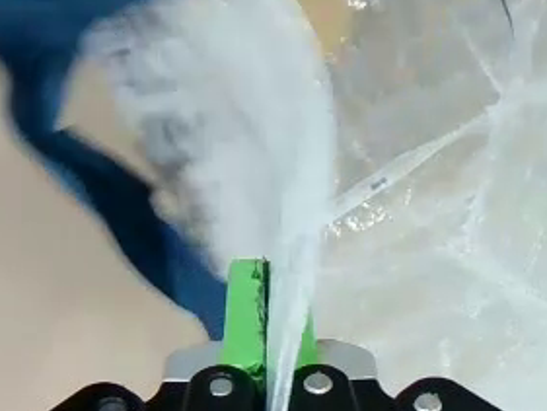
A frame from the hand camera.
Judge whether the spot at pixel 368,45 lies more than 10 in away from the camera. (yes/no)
Yes

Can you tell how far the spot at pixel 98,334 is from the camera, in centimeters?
39.2 cm.

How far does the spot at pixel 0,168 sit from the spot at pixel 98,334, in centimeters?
I get 10.8 cm.

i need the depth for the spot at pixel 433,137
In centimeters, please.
Depth: 40.2 cm.

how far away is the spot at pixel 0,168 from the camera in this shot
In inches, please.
That's 14.2 in.

